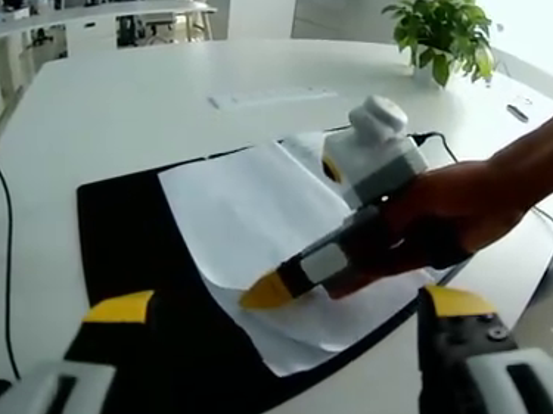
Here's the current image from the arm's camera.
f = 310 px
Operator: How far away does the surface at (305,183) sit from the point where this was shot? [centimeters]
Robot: Looks like 38.7 cm.
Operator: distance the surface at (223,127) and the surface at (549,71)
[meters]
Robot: Best guess: 2.429 m.
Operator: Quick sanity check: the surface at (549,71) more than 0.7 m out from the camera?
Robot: yes
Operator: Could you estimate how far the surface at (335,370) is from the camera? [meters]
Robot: 0.219 m.
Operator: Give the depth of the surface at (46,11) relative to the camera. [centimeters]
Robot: 199.2 cm, roughly.
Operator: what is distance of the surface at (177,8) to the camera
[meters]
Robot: The depth is 2.027 m.
